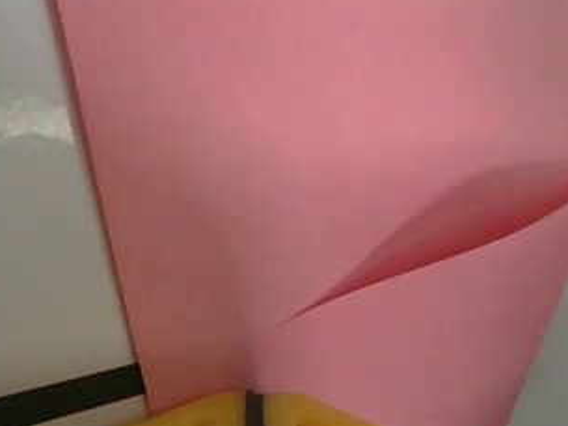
1. Estimate depth: the paper located at x=302, y=26. Tell me briefly.
9.3 cm, roughly.
2. Length of the straight line joining the paper located at x=302, y=26 and point x=235, y=133? Tell me briefly.
approx 1.7 cm
3. Distance of point x=490, y=26 relative to point x=323, y=77? Tell me briefly.
Estimated: 4.0 cm.
4. Report the point-to-point distance between point x=565, y=393 and point x=250, y=270. Tell me briefly.
Just about 9.8 cm.
5. Tell me how far into the scene point x=133, y=144 sits, measured from the camera. Tell me briefly.
Looks like 7.9 cm.
6. What's the camera's distance to point x=565, y=393? Tell me briefly.
Close to 16.2 cm.
